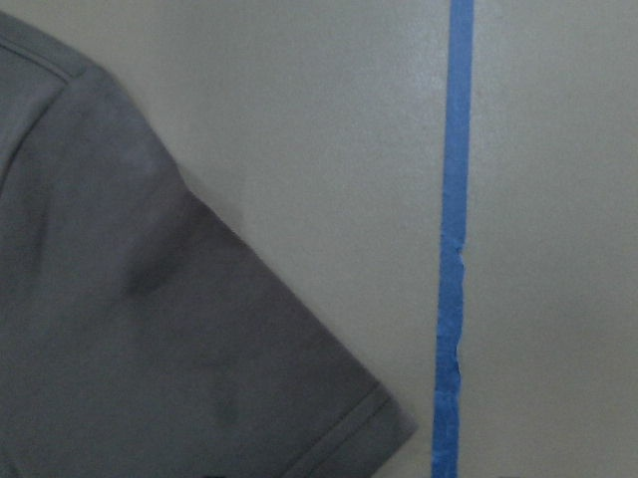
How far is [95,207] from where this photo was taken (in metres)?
0.200

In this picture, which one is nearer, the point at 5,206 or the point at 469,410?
the point at 469,410

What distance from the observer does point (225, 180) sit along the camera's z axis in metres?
0.198

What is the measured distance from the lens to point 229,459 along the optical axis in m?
0.181

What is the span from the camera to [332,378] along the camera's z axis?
0.183 m

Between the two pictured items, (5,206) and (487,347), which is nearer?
(487,347)

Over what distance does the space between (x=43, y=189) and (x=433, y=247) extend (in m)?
0.170

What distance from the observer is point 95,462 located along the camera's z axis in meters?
0.185

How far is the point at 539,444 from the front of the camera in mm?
174

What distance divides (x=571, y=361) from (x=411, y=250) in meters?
0.074

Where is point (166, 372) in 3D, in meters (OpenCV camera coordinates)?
(-0.062, 0.055, 0.188)

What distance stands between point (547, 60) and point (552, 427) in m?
0.149

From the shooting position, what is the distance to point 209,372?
0.612ft

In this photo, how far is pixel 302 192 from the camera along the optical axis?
0.640 ft

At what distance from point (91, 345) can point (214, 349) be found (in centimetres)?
5.2

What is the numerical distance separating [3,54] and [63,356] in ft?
0.470

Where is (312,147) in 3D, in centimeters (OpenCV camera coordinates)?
(-0.3, -3.8, 19.7)

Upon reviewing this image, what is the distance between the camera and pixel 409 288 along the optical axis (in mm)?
186

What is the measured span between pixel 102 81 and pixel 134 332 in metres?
0.113

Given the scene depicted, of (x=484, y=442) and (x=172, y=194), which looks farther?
(x=172, y=194)

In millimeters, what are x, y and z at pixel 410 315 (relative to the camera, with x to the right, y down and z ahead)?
(36, 31, 185)
